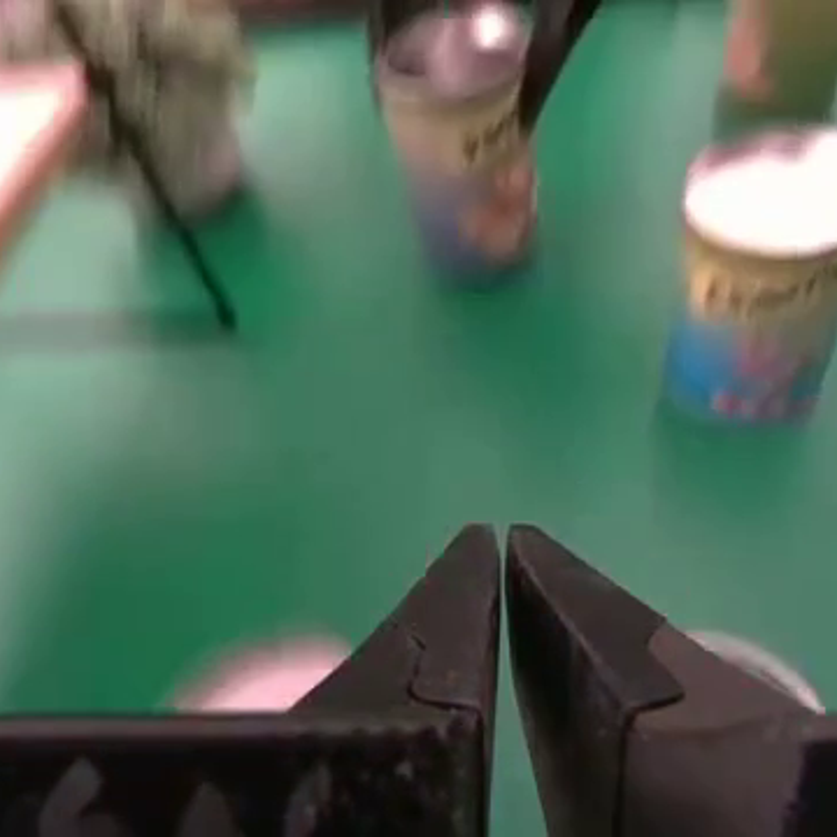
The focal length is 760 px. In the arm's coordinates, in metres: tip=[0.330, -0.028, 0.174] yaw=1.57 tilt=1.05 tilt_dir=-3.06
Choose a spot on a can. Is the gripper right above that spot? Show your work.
Can: at (784, 187)
Where the gripper would land: (548, 826)
Offset right in the picture ≈ 0.105 m
Offset up in the picture ≈ 0.178 m
Picture right, in the arm's axes = (cos(yaw), sin(yaw)) = (cos(1.57), sin(1.57)) = (0.001, 1.000)
Picture up, in the arm's axes = (-sin(yaw), cos(yaw)) = (-1.000, 0.001)
Move = offset right × picture right + offset up × picture up = 0.105 × (0.001, 1.000) + 0.178 × (-1.000, 0.001) = (-0.178, 0.105) m
Target = tip + move = (0.330, -0.028) + (-0.178, 0.105) = (0.152, 0.077) m
Distance to move = √((-0.178)² + 0.105²) = 0.207 m
Lined up (within 0.02 m)? 0.207 ≥ 0.02, so no
